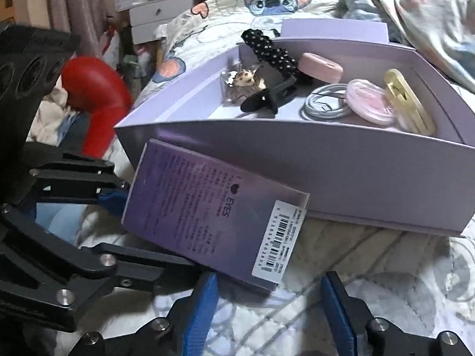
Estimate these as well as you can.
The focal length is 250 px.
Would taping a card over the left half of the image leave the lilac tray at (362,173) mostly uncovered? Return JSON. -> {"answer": "yes"}
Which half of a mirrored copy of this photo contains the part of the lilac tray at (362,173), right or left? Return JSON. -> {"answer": "left"}
